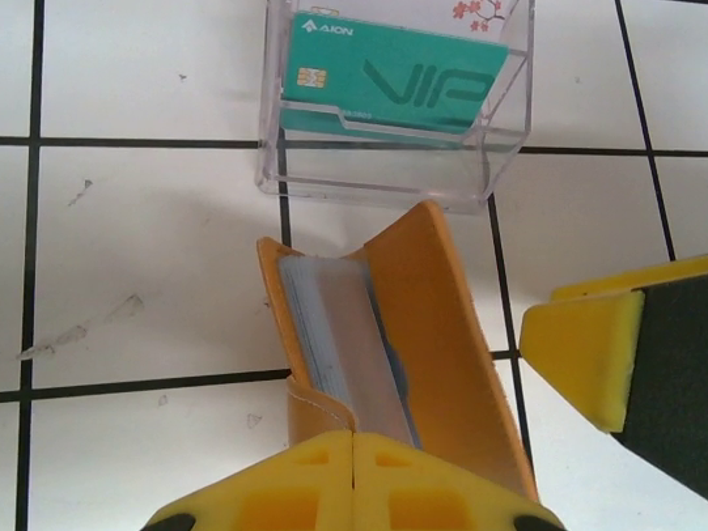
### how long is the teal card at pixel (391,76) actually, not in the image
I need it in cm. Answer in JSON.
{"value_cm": 8.4}

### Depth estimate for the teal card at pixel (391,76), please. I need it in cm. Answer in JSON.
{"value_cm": 20.8}

